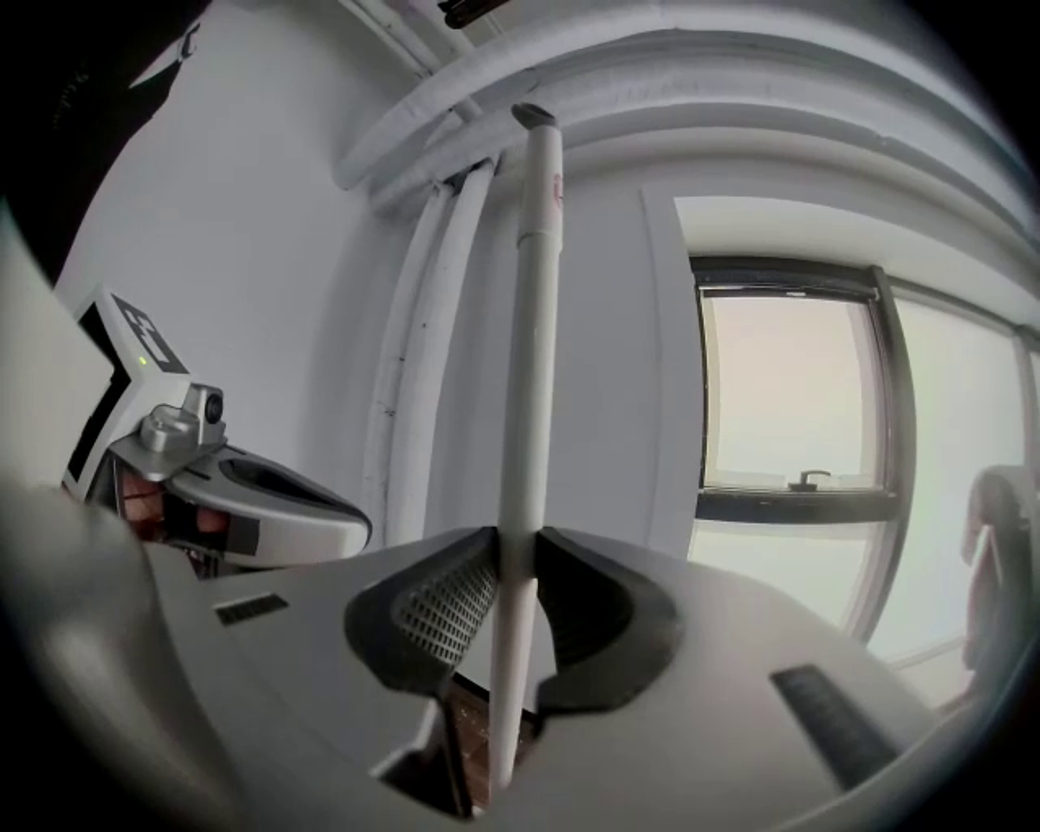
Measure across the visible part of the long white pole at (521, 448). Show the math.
Actual size ≈ 1.9 cm
Opposite edges: (504, 448), (547, 449)
Size in pixels = √((547 − 504)² + (449 − 448)²) = 43 px
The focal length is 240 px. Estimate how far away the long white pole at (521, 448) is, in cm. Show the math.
Depth = focal length × actual size / size in pixels = 240 × 1.9 / 43 = 10.6 cm
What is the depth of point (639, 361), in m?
0.557
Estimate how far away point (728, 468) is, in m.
0.686
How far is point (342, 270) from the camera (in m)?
0.768
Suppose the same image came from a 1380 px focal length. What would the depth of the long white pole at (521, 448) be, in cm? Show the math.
Depth = focal length × actual size / size in pixels = 1380 × 1.9 / 43 = 61.0 cm
